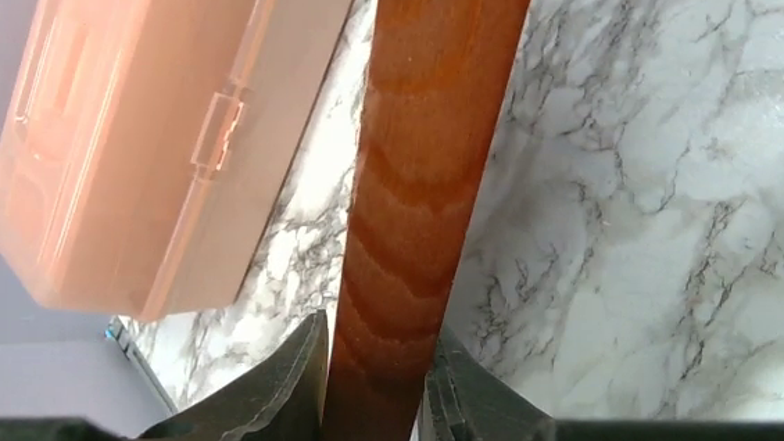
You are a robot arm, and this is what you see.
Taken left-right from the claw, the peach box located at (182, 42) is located 18 cm to the left.
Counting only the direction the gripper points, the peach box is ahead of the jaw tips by 35 cm.
